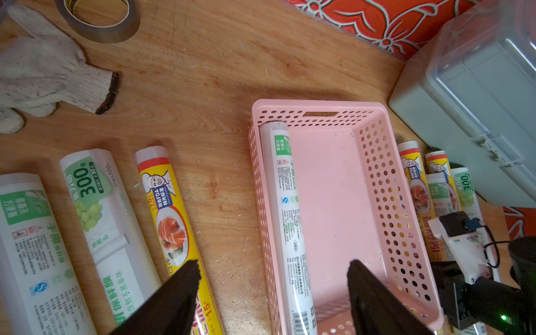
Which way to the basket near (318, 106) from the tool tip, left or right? right
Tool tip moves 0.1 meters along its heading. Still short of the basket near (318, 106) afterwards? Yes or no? yes
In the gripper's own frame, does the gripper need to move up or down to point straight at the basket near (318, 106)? up
